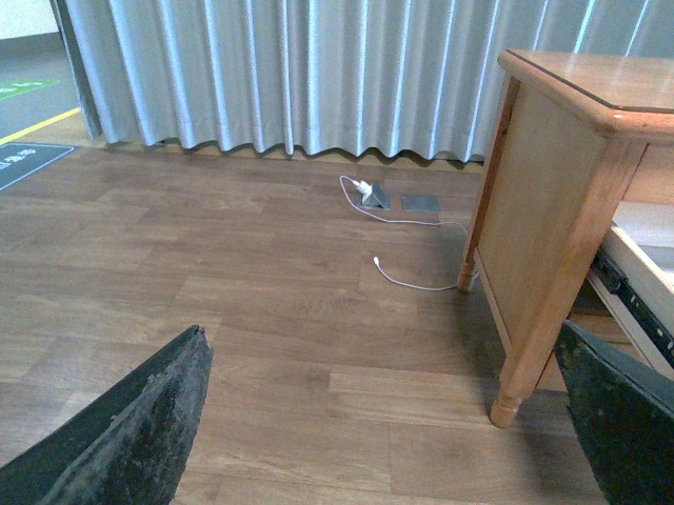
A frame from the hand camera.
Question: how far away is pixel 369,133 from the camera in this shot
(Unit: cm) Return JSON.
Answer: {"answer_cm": 168}

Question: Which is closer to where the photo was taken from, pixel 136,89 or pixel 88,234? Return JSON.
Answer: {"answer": "pixel 88,234"}

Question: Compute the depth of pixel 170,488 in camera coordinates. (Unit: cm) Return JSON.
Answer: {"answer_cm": 8}

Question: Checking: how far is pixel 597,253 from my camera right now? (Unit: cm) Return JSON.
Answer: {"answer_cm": 48}

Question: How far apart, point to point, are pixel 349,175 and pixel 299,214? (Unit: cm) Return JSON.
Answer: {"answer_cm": 37}

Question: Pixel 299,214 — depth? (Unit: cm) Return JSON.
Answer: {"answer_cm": 131}

